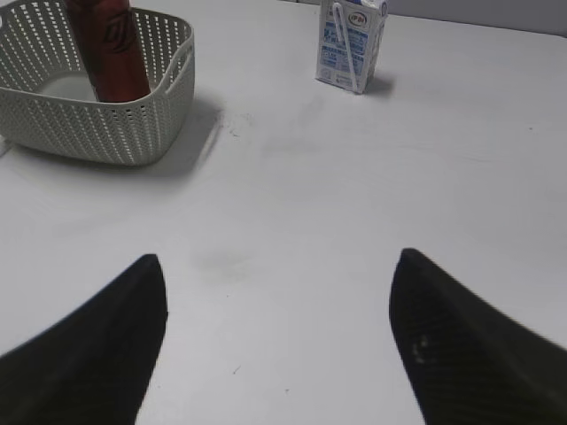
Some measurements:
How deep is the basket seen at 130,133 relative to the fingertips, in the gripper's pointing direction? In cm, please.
27 cm from the fingertips.
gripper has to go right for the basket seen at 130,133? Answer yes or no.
No
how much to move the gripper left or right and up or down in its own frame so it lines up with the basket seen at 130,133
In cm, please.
Move the gripper 13 cm to the left and 3 cm down.
